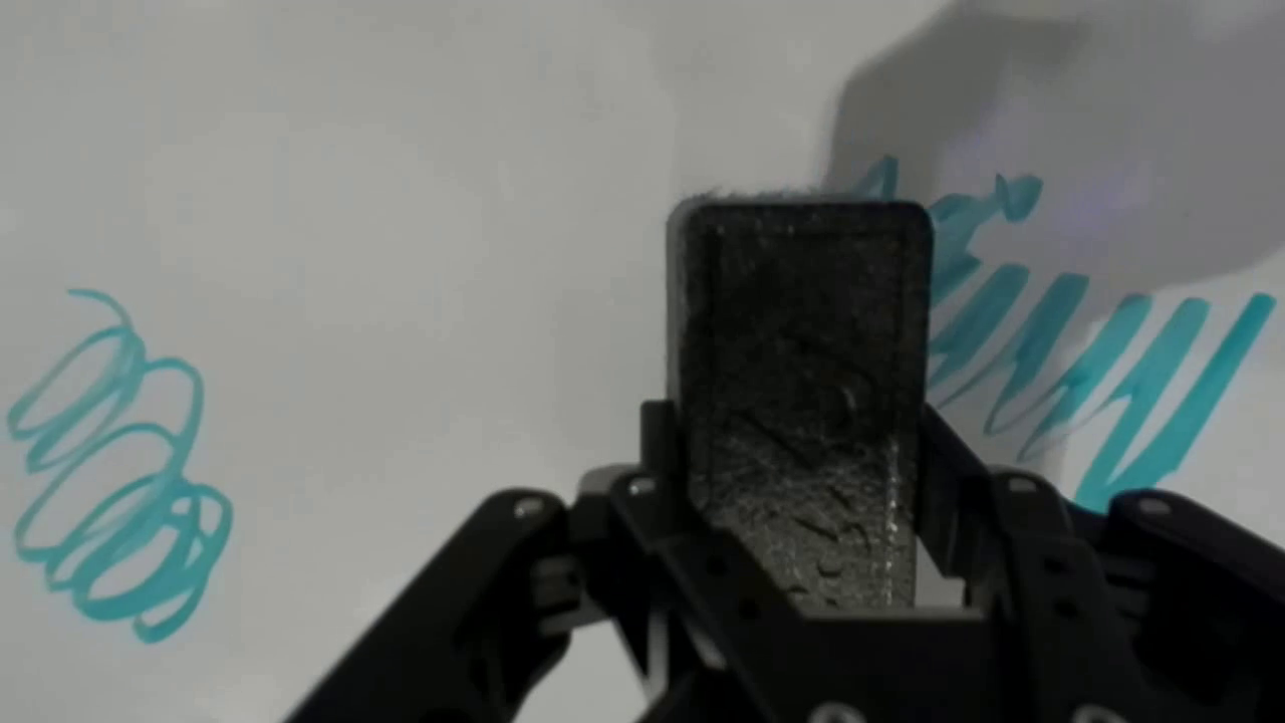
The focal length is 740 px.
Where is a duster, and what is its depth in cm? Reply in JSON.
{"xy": [799, 362], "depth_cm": 14.1}
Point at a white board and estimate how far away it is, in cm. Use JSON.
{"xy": [453, 250], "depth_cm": 19.8}
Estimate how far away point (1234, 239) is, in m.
0.19
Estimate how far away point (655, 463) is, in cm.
13.4
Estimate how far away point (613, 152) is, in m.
0.20
